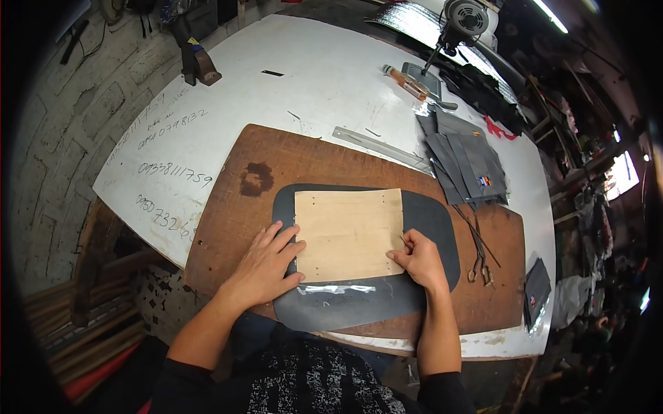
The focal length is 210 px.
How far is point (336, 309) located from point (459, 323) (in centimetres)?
30.8

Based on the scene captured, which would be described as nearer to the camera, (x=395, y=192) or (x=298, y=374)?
(x=298, y=374)

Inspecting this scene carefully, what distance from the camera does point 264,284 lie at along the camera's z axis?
29.2 centimetres

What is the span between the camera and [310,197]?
41.4 cm

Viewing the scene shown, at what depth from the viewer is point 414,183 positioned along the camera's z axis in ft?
1.610

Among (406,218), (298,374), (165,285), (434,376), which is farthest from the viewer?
(165,285)

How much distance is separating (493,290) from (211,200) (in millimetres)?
729

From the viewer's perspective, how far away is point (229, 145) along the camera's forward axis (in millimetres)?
461

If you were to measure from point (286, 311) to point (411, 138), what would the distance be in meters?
0.546

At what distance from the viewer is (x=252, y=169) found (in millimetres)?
427

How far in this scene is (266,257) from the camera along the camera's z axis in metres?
0.314

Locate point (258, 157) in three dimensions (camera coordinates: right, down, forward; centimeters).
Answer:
(-16.9, -11.8, 43.9)

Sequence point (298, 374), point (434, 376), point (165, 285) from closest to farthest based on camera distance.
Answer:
1. point (298, 374)
2. point (434, 376)
3. point (165, 285)

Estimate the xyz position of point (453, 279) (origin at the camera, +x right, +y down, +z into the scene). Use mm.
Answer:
(279, 159, 424)

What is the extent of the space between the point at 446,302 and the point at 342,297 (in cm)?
19.4

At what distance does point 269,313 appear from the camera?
34.2 cm

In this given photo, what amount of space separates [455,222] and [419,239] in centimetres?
18.4

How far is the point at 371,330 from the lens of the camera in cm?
36.1

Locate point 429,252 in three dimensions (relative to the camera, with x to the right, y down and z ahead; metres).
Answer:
(0.169, 0.074, 0.351)

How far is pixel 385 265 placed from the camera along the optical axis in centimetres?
40.7

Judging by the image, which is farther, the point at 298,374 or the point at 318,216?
the point at 318,216

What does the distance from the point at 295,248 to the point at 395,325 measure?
0.825 ft

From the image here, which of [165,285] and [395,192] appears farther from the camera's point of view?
[165,285]
